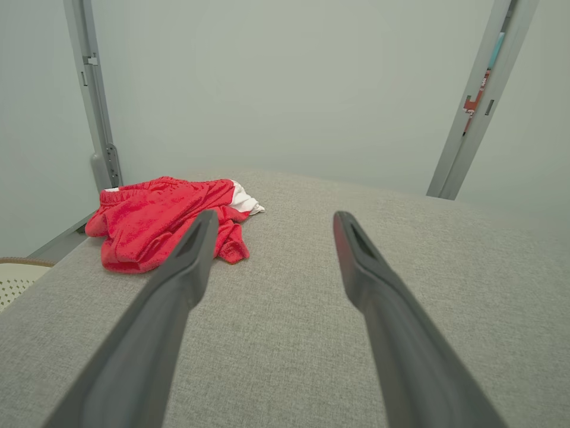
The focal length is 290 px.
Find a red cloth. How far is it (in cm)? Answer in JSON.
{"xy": [145, 214], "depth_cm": 30.5}
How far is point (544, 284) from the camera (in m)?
0.287
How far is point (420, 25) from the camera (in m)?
0.602
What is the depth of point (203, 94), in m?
0.791
